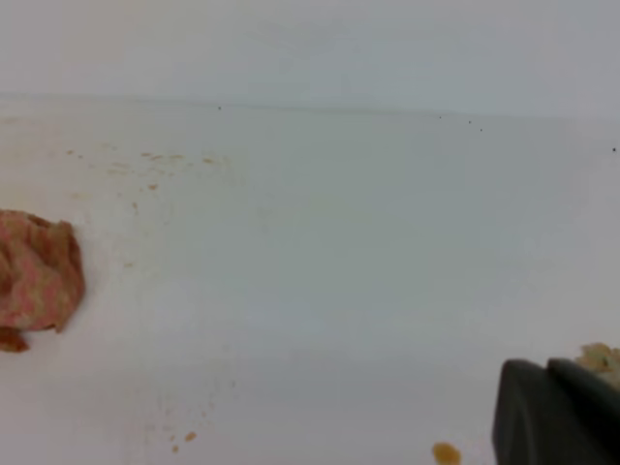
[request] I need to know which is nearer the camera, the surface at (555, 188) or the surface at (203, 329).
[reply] The surface at (203, 329).
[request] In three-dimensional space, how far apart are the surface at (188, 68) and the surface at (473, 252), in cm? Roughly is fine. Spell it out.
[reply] Twenty-four centimetres.
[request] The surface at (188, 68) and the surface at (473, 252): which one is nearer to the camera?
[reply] The surface at (473, 252).
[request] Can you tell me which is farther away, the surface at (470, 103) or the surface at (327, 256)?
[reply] The surface at (470, 103).
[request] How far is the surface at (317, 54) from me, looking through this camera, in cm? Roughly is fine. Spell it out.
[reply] Forty-one centimetres.
